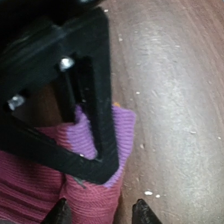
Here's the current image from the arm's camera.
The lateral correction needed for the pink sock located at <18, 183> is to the left.
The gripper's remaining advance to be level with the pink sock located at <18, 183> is 1.8 cm.
